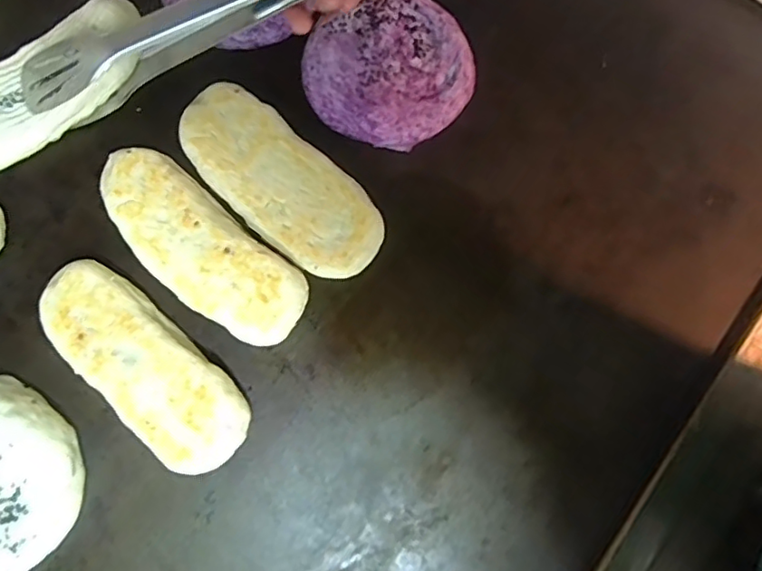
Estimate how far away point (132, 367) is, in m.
0.35
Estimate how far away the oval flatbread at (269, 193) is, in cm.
39.3
